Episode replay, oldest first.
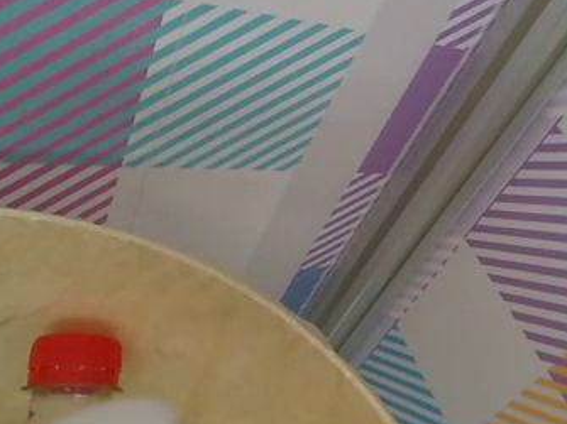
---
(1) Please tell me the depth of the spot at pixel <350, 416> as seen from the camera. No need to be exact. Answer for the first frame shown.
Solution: 22 cm
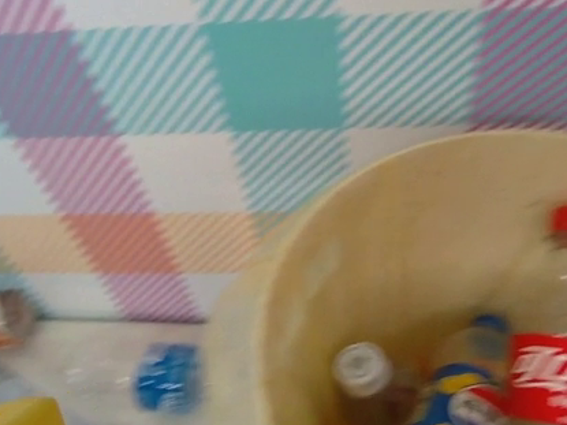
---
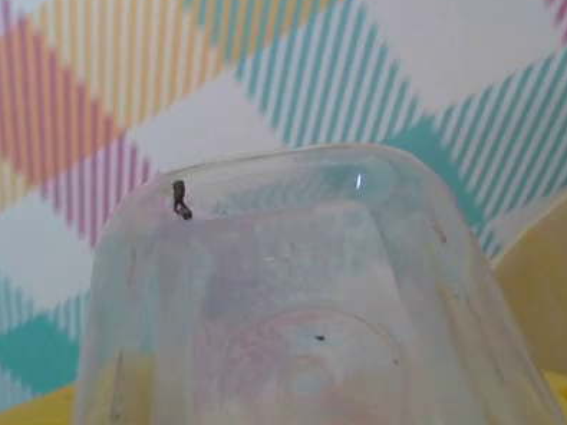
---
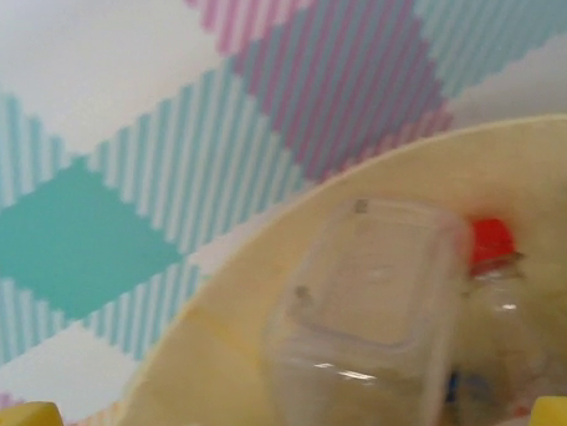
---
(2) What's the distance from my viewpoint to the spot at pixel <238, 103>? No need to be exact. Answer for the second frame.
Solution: 39 cm
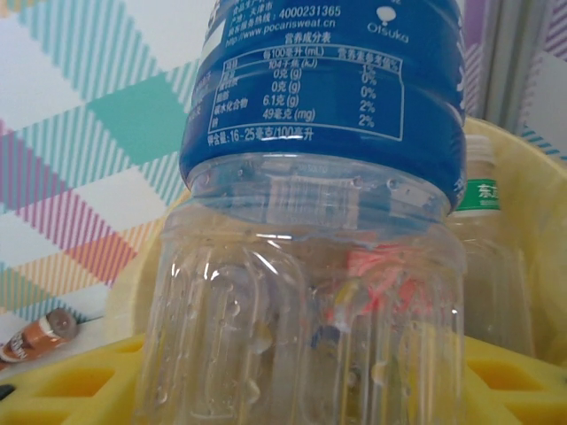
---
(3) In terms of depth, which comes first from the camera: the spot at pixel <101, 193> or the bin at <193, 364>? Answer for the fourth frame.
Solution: the bin at <193, 364>
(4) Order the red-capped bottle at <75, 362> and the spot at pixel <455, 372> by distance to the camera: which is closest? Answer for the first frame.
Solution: the red-capped bottle at <75, 362>
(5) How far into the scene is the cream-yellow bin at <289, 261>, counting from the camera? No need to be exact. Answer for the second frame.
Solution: 26 cm
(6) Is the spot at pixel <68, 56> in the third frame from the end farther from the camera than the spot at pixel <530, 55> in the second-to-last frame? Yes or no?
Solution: yes
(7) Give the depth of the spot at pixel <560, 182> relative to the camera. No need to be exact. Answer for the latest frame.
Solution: 18 cm
